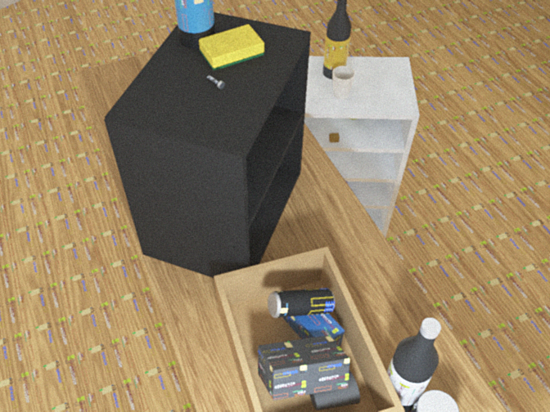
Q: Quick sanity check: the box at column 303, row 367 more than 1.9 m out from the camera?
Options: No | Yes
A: No
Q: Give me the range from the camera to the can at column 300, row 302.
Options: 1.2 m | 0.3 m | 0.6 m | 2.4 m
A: 1.2 m
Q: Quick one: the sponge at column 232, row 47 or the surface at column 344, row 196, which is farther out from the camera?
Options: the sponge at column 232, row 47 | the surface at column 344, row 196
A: the surface at column 344, row 196
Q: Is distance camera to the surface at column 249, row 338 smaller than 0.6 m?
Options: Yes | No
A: No
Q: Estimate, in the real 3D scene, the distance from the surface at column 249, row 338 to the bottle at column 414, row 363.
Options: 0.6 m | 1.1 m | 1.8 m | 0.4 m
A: 0.4 m
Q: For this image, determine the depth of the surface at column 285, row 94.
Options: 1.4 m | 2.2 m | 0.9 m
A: 1.4 m
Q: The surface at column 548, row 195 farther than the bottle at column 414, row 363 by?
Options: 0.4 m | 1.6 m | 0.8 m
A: 1.6 m
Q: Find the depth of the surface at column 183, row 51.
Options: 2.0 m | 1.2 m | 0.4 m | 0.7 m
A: 1.2 m
